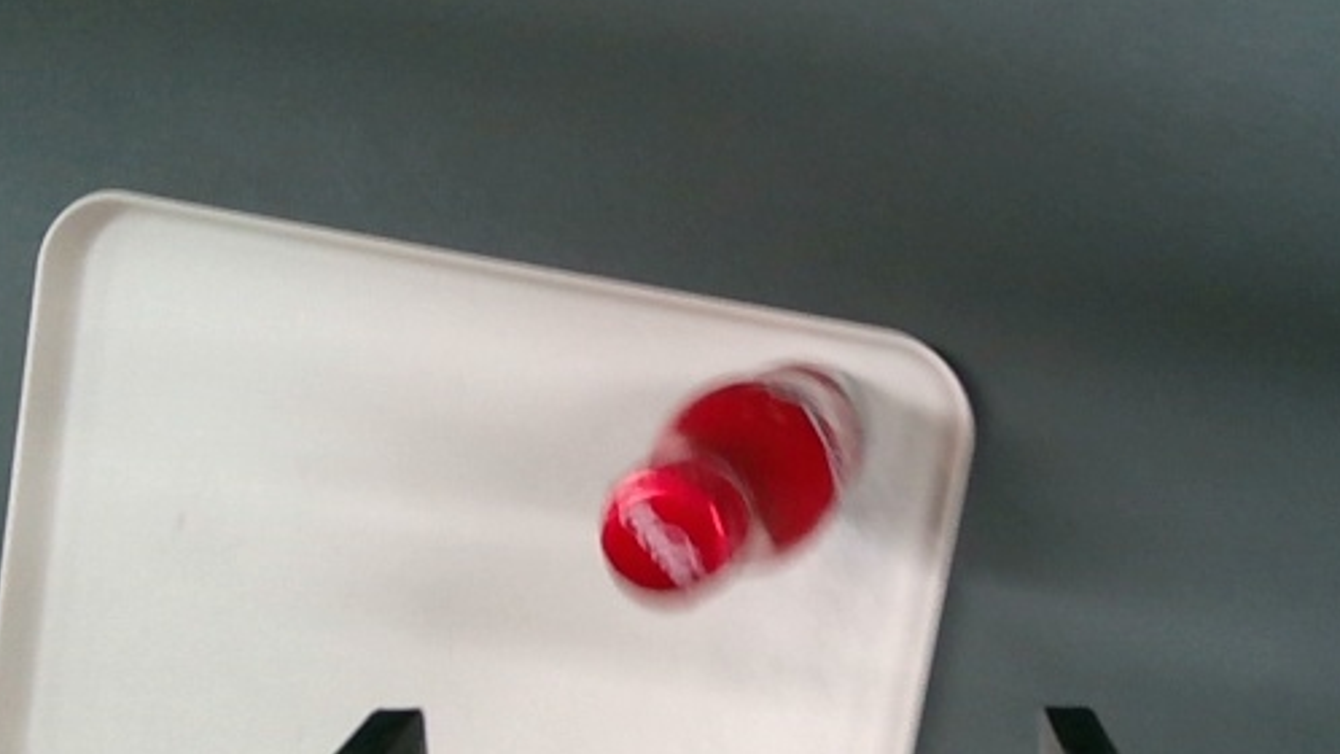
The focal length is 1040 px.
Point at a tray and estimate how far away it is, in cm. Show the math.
Location: (318, 459)
Edges: (7, 529), (921, 694)
Size in pixels = √((921 − 7)² + (694 − 529)²) = 929 px
True size ≈ 38.5 cm
Distance from the camera = focal length × true size ÷ size in pixels = 1040 × 38.5 ÷ 929 = 43.1 cm
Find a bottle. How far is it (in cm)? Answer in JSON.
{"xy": [749, 494], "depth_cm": 28.6}
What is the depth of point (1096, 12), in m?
0.374
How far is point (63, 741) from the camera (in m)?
0.436
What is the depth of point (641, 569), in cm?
26.5
